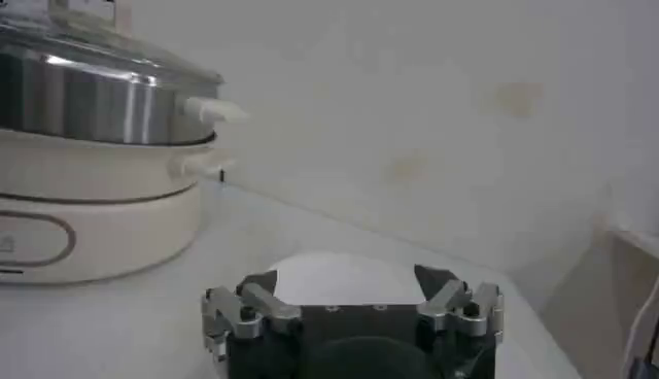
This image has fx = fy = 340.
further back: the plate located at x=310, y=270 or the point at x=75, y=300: plate located at x=310, y=270
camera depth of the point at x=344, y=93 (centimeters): 63.7
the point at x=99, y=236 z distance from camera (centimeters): 30.9
